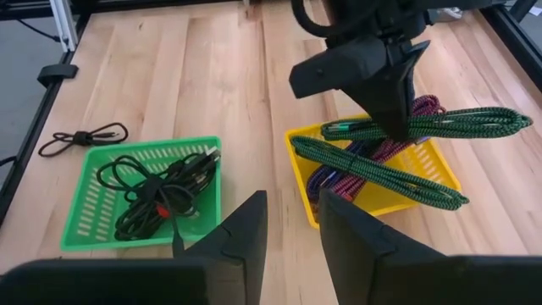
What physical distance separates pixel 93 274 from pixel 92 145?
1.349ft

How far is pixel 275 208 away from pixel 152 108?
24.0 cm

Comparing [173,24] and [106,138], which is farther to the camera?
[173,24]

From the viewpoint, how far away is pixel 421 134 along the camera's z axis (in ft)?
0.744

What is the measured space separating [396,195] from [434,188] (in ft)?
0.266

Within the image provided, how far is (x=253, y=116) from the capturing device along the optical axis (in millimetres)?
389

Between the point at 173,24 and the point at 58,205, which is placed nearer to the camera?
the point at 58,205

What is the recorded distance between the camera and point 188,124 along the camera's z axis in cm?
38.7

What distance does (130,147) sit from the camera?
0.306 m

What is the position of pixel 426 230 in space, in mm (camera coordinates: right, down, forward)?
(173, 84, 300)

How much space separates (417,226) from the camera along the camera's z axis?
303mm

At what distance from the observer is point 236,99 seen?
0.406 metres

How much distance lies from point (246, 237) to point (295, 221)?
25.6cm

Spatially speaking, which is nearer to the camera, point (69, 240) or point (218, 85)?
point (69, 240)

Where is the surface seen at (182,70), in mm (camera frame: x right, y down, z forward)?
(-140, -135, 441)

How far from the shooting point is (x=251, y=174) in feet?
1.131

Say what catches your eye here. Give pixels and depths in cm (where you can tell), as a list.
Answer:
- yellow basket (301, 180): 29.8 cm
- green cable (449, 124)

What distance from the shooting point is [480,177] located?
1.075 feet
